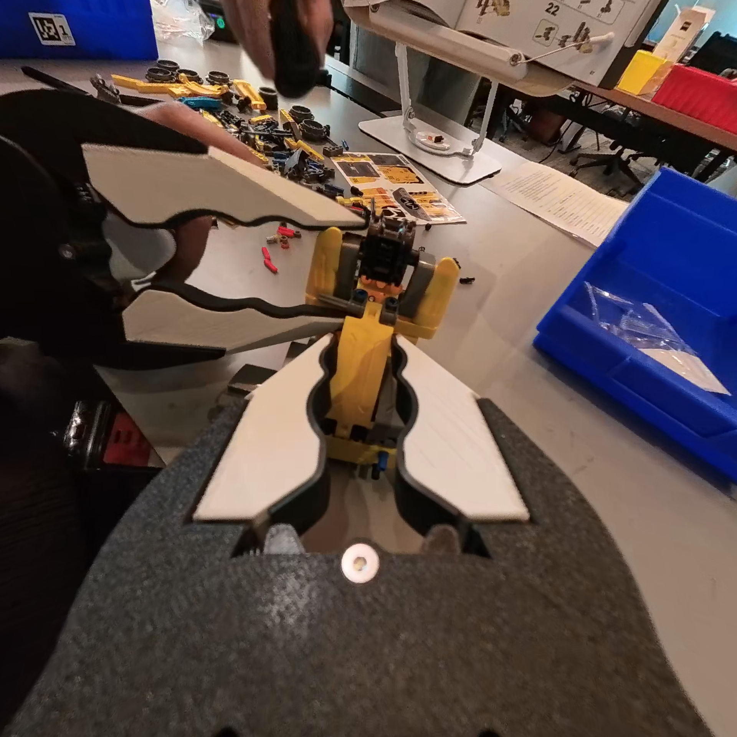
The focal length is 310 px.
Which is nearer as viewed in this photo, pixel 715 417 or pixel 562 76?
pixel 715 417

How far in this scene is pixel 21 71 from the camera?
0.40 m

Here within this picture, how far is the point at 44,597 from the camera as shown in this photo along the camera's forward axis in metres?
0.17

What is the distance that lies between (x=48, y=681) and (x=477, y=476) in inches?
3.07

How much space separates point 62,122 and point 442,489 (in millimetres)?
164

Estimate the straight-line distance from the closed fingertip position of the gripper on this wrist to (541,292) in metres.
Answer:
0.28

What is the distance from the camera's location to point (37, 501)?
186 millimetres

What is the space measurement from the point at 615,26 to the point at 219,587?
1.831 feet

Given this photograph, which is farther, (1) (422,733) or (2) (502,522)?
(2) (502,522)

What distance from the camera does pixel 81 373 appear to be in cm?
28.8

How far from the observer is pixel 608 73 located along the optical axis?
341 millimetres

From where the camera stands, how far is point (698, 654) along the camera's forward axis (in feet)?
0.55

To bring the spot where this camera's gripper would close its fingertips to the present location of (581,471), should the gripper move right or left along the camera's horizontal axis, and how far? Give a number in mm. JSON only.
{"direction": "right", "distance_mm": 152}

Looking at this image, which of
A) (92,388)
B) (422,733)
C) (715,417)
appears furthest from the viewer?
(92,388)

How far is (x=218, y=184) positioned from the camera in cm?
11.7

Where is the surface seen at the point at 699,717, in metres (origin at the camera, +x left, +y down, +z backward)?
(-0.044, 0.046, -0.041)

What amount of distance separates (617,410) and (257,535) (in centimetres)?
30.6

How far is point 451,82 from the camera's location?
68.8cm

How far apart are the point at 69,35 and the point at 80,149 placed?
60.3 centimetres

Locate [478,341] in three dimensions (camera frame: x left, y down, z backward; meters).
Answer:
(-0.099, -0.024, -0.278)

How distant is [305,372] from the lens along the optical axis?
0.11m

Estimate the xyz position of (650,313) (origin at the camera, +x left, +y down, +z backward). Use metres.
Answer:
(-0.316, -0.062, -0.346)

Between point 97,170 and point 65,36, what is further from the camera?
point 65,36

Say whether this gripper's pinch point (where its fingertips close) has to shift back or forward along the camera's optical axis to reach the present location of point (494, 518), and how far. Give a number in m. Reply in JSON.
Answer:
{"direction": "back", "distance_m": 0.089}

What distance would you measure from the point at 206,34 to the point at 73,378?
736mm

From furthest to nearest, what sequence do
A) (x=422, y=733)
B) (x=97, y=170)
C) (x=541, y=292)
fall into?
(x=541, y=292)
(x=97, y=170)
(x=422, y=733)

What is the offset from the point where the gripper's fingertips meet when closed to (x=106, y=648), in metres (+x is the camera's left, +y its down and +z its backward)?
(0.038, 0.055, 0.108)
